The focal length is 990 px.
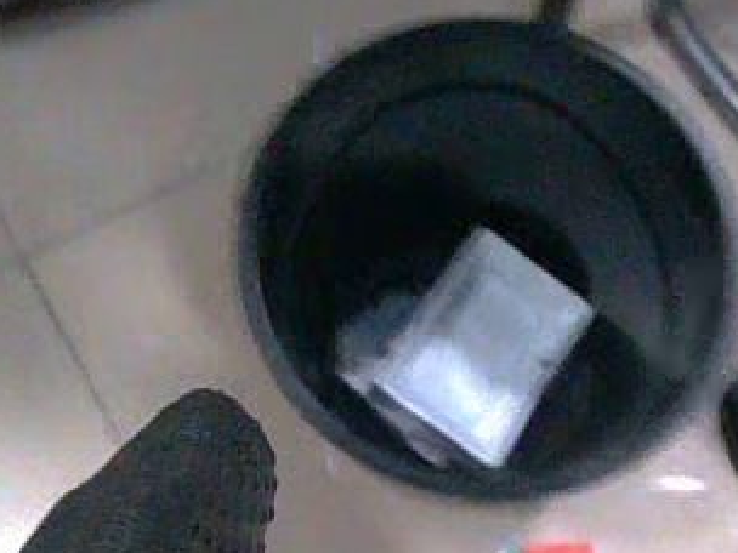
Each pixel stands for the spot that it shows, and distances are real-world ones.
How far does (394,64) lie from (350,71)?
1.08 inches

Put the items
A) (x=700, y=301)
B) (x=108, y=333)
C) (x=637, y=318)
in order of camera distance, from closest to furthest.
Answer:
(x=700, y=301), (x=637, y=318), (x=108, y=333)

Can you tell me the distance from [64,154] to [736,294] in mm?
496

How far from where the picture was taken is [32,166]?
2.457 feet

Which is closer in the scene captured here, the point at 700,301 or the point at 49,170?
the point at 700,301

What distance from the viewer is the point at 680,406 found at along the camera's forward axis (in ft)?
1.54

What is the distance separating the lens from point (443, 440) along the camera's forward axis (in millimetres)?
635

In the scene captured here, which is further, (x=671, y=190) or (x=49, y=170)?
(x=49, y=170)

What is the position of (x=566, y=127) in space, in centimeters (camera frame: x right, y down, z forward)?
(11.3, -8.5, 56.3)

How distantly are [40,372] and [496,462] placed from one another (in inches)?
12.45

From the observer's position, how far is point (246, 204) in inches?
18.64

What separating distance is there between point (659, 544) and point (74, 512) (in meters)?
0.64

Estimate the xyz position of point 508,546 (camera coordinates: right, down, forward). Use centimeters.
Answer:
(9.5, 18.4, 65.6)

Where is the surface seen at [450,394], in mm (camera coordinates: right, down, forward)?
(55, 79, 655)

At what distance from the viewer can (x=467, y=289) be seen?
2.232ft

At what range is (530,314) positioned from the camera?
0.68 meters

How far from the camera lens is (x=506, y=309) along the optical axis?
2.223ft

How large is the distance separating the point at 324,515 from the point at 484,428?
0.12 metres

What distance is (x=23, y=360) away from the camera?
2.305 feet

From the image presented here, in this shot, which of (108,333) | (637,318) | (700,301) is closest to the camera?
(700,301)

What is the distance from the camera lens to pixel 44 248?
728 millimetres

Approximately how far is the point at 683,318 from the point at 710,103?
0.945ft
